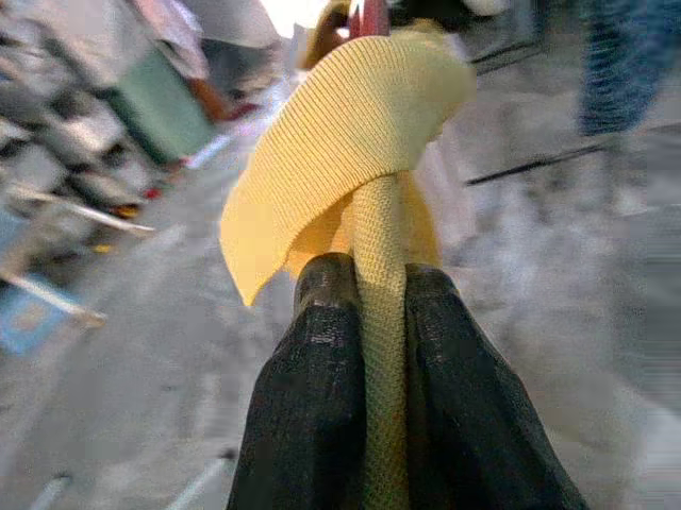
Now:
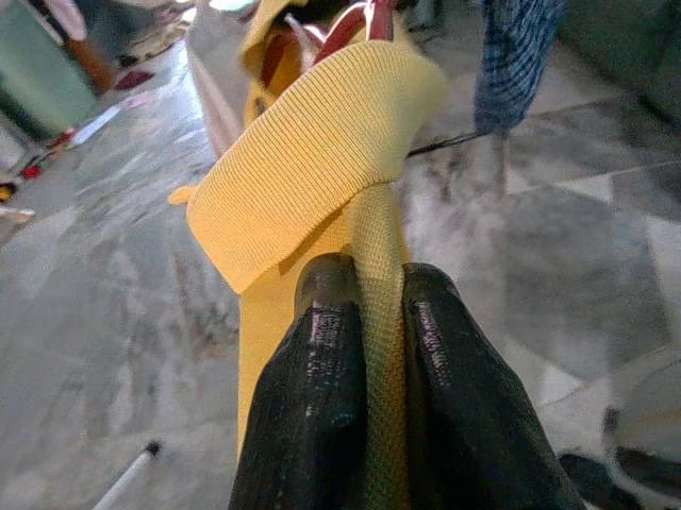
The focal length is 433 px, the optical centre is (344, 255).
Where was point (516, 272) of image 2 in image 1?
[628, 304]
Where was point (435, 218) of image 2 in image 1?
[530, 241]
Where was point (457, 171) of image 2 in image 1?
[557, 191]
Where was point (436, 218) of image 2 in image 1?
[532, 241]
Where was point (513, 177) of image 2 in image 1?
[626, 198]
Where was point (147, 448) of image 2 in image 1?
[223, 454]
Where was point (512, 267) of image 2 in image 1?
[622, 297]
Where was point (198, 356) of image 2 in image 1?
hidden
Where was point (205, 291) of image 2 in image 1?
[287, 306]
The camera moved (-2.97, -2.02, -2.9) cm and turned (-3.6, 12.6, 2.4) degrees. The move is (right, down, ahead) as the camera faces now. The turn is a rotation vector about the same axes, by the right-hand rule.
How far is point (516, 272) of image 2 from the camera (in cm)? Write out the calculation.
Same point in image 1: (628, 304)
Lens distortion: small
Without the rotation = (628, 304) rotated by (3.6, -12.6, -2.4) degrees = (507, 264)
Parallax in x = 507 - 516 = -9 px, too small to triangulate
Depth ≈ 102.1 cm
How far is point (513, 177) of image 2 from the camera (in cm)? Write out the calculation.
Same point in image 1: (626, 198)
Lens distortion: small
Without the rotation = (626, 198) rotated by (3.6, -12.6, -2.4) degrees = (505, 169)
Parallax in x = 505 - 513 = -8 px, too small to triangulate
Depth ≈ 120.2 cm
